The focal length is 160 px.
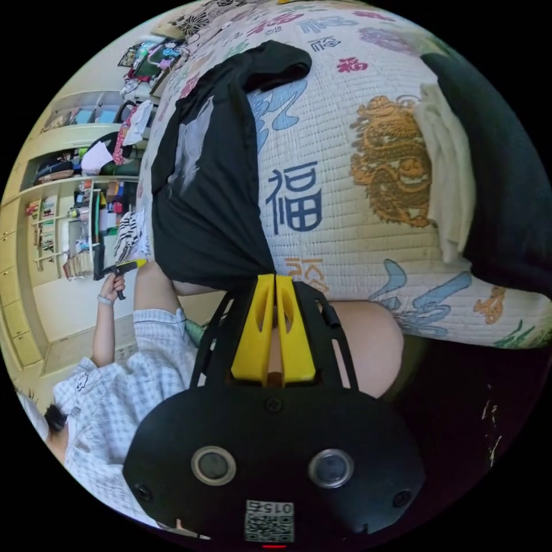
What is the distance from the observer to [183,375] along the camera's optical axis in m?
0.309

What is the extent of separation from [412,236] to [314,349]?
6.58 inches

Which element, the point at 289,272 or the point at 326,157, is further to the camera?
the point at 289,272

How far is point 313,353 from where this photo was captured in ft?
0.219

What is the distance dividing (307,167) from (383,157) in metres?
0.097

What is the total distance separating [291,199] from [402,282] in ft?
0.584

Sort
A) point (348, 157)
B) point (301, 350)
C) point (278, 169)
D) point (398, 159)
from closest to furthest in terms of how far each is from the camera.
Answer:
1. point (301, 350)
2. point (398, 159)
3. point (348, 157)
4. point (278, 169)

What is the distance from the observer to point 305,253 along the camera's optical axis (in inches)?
8.62

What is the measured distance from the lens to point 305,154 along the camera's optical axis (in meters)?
0.177

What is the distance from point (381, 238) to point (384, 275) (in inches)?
1.69

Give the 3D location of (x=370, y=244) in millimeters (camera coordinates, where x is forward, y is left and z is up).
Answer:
(167, -107, 43)

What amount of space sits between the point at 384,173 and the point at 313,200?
0.311 feet

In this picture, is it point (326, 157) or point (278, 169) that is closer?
point (326, 157)

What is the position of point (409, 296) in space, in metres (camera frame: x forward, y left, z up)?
(0.157, -0.160, -0.019)

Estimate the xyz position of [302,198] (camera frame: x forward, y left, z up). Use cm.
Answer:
(19.7, -3.3, 10.9)

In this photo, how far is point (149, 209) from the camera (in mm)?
534

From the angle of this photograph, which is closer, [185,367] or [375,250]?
[375,250]

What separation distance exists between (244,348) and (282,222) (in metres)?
0.193

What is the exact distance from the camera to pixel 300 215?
0.676 feet

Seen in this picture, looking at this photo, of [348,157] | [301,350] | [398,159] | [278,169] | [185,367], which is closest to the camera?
[301,350]

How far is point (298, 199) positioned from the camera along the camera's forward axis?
0.201 metres

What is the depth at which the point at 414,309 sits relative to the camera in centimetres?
15.9

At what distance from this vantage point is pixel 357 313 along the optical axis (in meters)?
0.185
